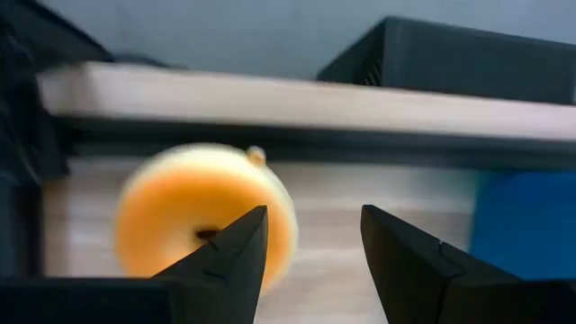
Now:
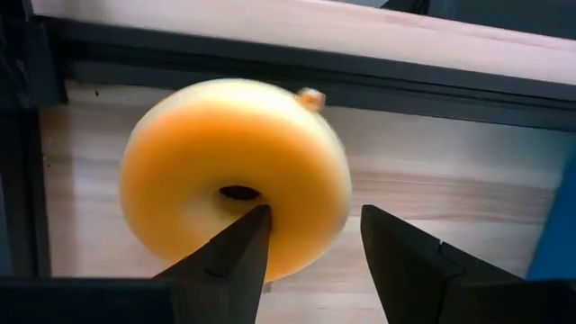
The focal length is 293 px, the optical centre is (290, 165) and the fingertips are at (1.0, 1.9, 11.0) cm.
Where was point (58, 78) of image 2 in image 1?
[60, 157]
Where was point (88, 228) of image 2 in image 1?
[79, 268]
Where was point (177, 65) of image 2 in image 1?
[153, 141]
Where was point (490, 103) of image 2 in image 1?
[415, 152]
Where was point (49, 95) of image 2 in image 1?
[55, 169]
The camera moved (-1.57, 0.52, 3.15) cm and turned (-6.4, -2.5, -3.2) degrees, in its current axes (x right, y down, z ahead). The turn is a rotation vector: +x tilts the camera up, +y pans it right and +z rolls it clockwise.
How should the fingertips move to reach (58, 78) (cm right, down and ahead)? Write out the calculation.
Match in image 1: (60, 157)
Lens distortion: small
Without the rotation = (60, 157) rotated by (6.4, 2.5, 3.2) degrees = (79, 113)
Shift in y = 113 - 78 = 35 px
Pixels from centre = 113 - 165 = -52 px
Depth = (focal length * move down - pixels from centre * move ahead) / shift = (293 * 0.52 - (-52) * 3.15) / 35 = (152.36 - (-163.8)) / 35 = 316.16 / 35 = 9.0 cm
Right of the camera ~ -7.3 cm
Down from the camera ~ -2.7 cm
From the fingertips = (right, down, depth) - fingertips = (-7.3, -2.7, 9.0) - (1.0, 1.9, 11.0) = (-8.3, -4.6, -2.0) cm
Would closing now pinch that exact spot? no
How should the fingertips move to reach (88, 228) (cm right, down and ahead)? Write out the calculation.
Match in image 1: (79, 268)
Lens distortion: small
Without the rotation = (79, 268) rotated by (6.4, 2.5, 3.2) degrees = (99, 219)
Shift in x = 99 - 88 = 11 px
Pixels from centre = 99 - 290 = -191 px
Depth = (focal length * move right - pixels from centre * move ahead) / shift = (293 * (-1.57) - (-191) * 3.15) / 11 = (-460.01 - (-601.65)) / 11 = 141.64 / 11 = 12.9 cm
Right of the camera = (x - centre x) * depth / focal length = (88 - 290) * 12.9 / 293 = -8.9 cm
Down from the camera = (y - centre y) * depth / focal length = (228 - 165) * 12.9 / 293 = 2.8 cm
From the fingertips = (right, down, depth) - fingertips = (-8.9, 2.8, 12.9) - (1.0, 1.9, 11.0) = (-9.9, 0.9, 1.9) cm
Would closing now pinch that exact spot? no
